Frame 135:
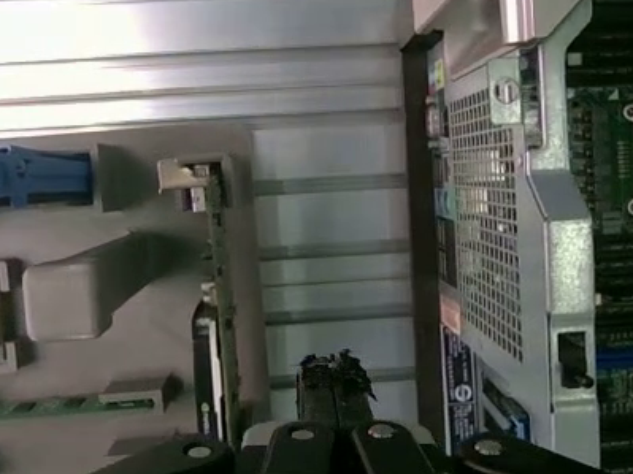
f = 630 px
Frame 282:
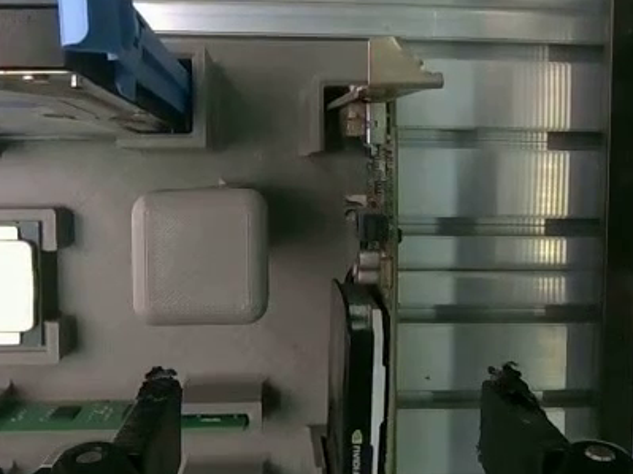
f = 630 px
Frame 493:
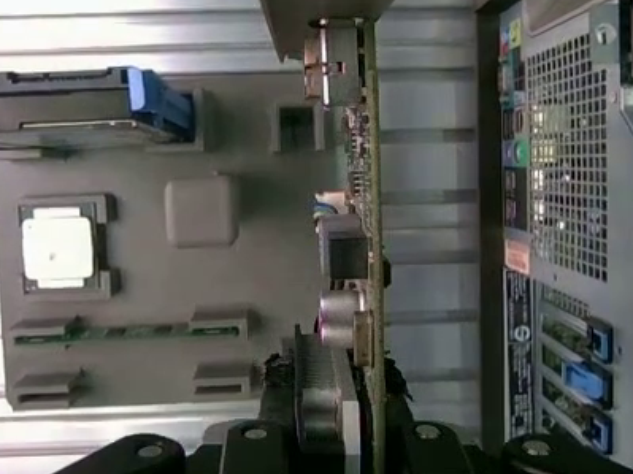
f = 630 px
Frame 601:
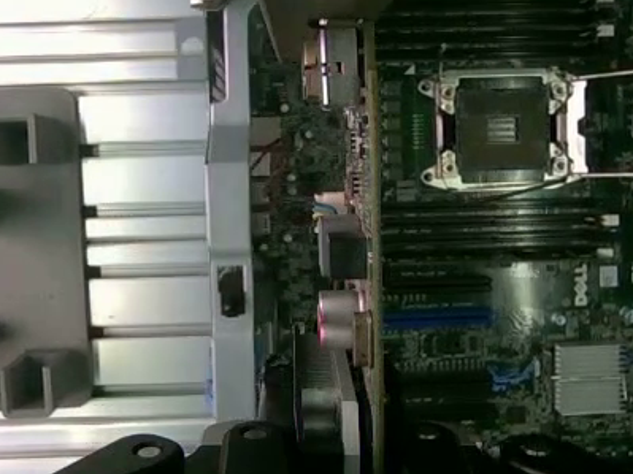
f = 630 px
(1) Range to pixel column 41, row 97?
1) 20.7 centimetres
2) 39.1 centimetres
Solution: 2) 39.1 centimetres
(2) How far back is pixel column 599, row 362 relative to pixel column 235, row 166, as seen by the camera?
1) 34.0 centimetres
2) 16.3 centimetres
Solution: 2) 16.3 centimetres
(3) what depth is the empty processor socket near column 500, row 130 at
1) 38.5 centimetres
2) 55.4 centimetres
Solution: 1) 38.5 centimetres
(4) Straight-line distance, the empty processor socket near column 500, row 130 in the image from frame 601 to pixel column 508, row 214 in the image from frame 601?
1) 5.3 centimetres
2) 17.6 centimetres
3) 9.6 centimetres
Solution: 1) 5.3 centimetres
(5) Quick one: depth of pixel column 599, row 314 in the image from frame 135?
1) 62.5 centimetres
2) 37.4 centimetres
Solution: 2) 37.4 centimetres
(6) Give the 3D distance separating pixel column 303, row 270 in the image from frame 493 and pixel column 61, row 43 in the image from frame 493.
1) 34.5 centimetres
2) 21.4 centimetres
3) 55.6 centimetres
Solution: 2) 21.4 centimetres
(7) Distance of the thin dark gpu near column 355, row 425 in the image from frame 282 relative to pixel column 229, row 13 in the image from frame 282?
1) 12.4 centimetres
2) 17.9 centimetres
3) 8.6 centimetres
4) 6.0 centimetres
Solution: 2) 17.9 centimetres
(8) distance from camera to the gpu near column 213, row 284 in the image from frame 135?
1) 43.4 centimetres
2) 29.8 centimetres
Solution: 2) 29.8 centimetres
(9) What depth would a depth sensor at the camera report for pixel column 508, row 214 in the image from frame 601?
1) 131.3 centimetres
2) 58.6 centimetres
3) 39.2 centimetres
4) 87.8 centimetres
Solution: 3) 39.2 centimetres
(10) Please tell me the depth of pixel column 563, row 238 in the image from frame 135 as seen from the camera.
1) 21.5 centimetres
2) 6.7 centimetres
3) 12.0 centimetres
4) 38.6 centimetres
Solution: 1) 21.5 centimetres
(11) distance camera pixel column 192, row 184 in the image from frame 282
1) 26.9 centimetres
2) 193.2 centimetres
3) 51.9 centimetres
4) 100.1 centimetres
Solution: 1) 26.9 centimetres
